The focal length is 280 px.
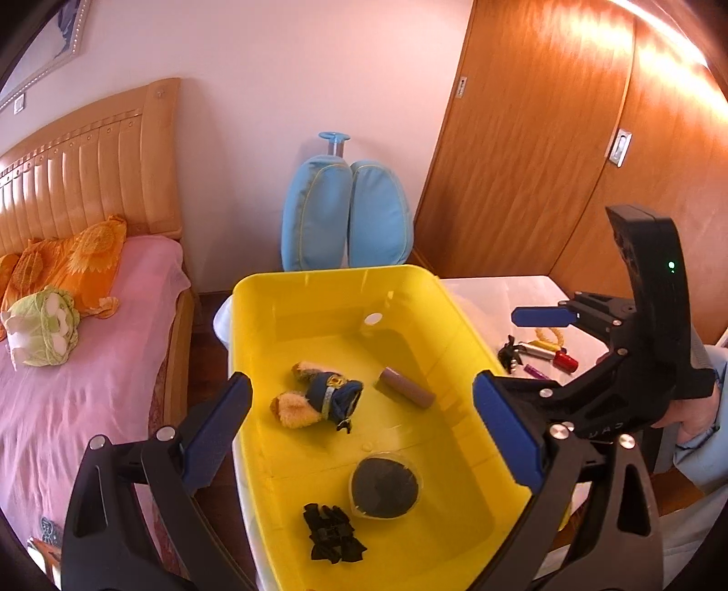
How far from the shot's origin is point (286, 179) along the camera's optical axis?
101.9 cm

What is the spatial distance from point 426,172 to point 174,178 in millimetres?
1072

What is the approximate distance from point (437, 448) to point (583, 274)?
648mm

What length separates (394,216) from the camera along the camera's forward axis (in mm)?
861

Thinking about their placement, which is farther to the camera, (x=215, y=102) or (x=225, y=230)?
(x=225, y=230)

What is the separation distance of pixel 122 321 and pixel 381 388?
700 mm

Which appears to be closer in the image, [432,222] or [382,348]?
[382,348]

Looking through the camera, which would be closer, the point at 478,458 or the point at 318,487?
the point at 318,487

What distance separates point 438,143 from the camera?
108.0 centimetres

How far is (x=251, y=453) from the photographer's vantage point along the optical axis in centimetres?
16.9

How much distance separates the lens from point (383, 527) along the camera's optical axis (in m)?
0.21

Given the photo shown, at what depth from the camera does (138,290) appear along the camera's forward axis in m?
0.63

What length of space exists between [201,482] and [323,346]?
0.31 metres

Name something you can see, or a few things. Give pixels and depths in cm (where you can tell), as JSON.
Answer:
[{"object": "table", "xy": [496, 296], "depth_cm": 54.3}, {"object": "lilac tube", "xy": [406, 388], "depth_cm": 32.4}, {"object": "black bow clip", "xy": [510, 353], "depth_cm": 38.9}, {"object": "bed", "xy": [68, 364]}, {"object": "plush hair clip", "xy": [321, 399], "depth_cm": 26.4}, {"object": "yellow bin", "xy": [346, 282], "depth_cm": 32.4}]

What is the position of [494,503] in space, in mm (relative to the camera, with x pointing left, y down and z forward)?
(-151, 232, 223)

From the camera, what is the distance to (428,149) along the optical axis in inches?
43.15

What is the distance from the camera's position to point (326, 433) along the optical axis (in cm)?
27.9

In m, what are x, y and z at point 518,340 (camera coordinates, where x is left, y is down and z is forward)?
(-0.294, 0.079, 0.455)
